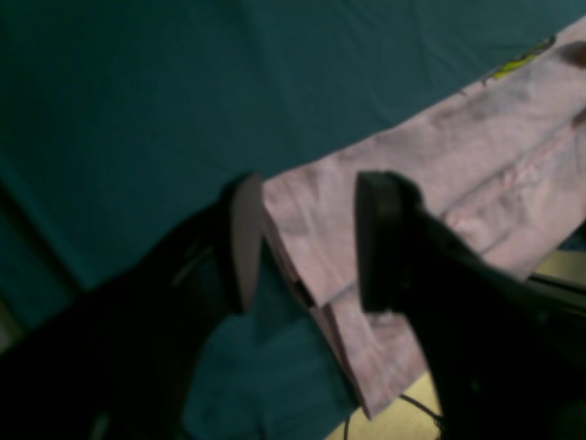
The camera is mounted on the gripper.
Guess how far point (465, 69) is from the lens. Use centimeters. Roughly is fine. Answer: 27
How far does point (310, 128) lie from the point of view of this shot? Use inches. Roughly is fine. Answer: 9
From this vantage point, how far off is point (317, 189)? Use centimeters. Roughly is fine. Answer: 23
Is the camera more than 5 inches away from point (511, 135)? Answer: Yes.
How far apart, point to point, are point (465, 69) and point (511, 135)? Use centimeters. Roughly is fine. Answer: 8
